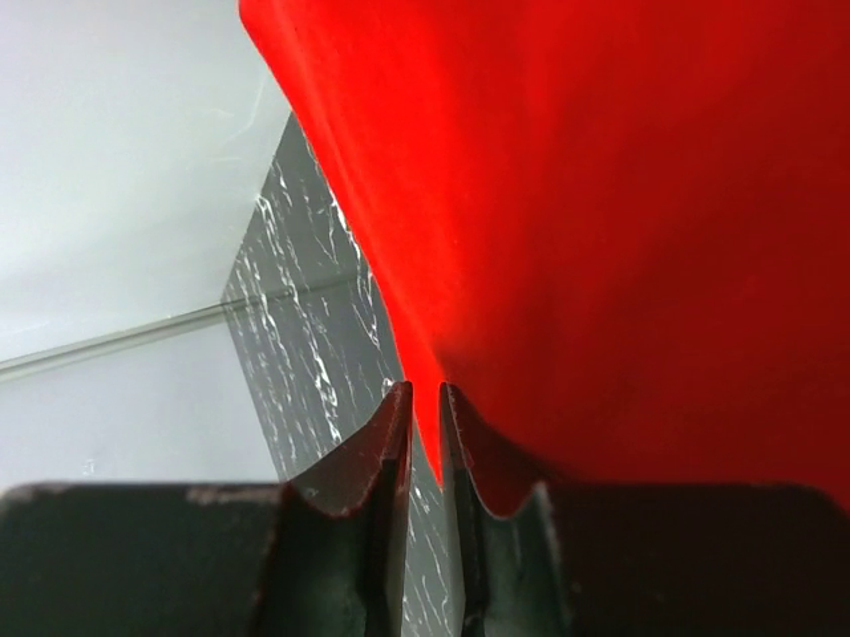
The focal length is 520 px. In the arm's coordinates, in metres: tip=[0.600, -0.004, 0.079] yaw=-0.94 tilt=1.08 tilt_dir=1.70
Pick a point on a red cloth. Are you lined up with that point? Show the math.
Red cloth: pixel (591, 191)
Going straight down, the gripper lands at: (465, 377)
Error right in the image ≈ 0.023 m
Error up in the image ≈ 0.056 m
Image right, in the arm's axes = (cos(yaw), sin(yaw)) = (cos(-0.94), sin(-0.94)) = (0.590, -0.808)
Image up, in the arm's axes = (-sin(yaw), cos(yaw)) = (0.808, 0.590)
Move = error right * image right + error up * image up = 0.023 * (0.590, -0.808) + 0.056 * (0.808, 0.590) = (0.059, 0.014) m
Target = tip + move = (0.600, -0.004) + (0.059, 0.014) = (0.659, 0.010) m
Length of the move = sqrt(0.059^2 + 0.014^2) = 0.061 m
Lined up (within 0.02 m)? 0.061 >= 0.02, so no
